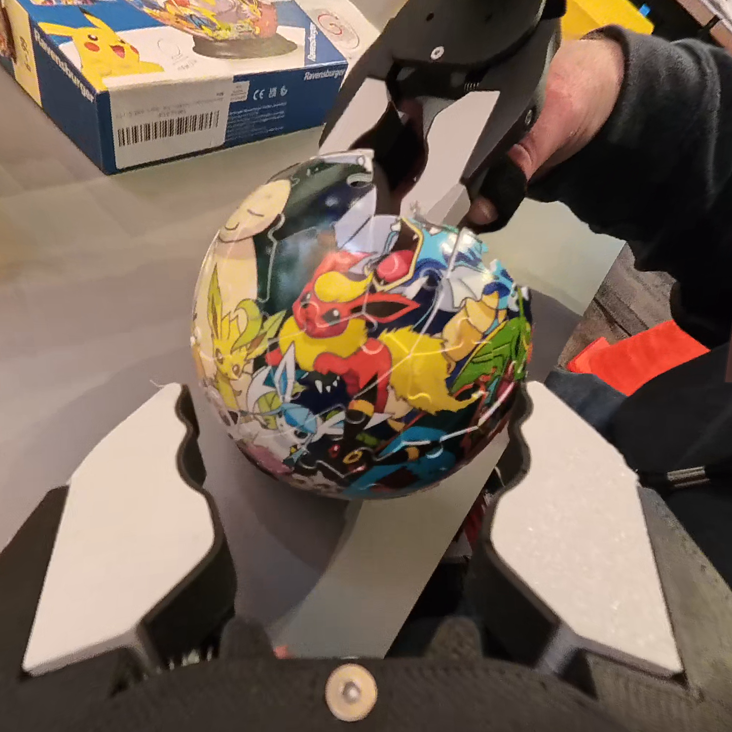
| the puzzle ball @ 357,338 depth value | 11 centimetres. |
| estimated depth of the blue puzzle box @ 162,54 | 24 centimetres. |
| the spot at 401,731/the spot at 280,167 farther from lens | The spot at 280,167. |
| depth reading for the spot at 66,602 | 6 centimetres. |
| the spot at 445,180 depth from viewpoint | 18 centimetres. |
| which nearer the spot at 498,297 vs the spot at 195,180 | The spot at 498,297. |
